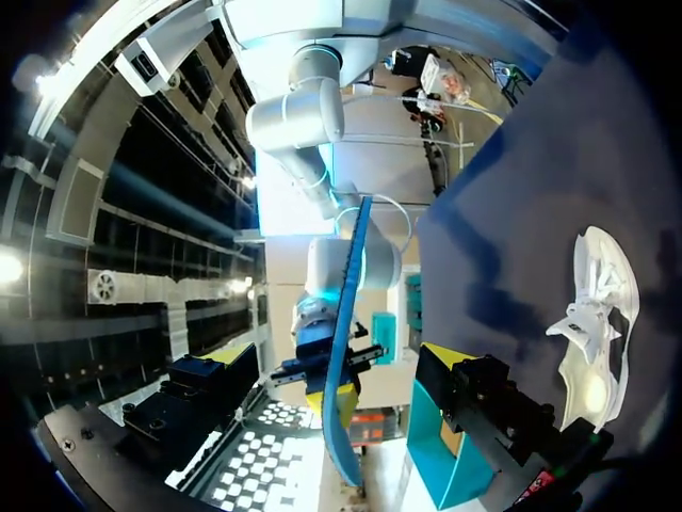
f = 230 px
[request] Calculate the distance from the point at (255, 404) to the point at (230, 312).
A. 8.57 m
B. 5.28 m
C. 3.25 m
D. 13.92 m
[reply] C.
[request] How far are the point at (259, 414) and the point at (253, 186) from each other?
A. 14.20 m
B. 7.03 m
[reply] B.
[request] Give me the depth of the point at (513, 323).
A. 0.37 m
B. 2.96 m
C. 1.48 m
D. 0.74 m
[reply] A.
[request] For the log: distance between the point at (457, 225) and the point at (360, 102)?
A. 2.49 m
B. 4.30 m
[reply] A.
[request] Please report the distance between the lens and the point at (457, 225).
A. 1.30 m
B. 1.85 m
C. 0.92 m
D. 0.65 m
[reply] D.
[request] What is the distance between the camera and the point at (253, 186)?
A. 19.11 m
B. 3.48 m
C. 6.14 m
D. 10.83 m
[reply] C.
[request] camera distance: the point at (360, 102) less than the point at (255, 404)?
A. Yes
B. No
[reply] A.
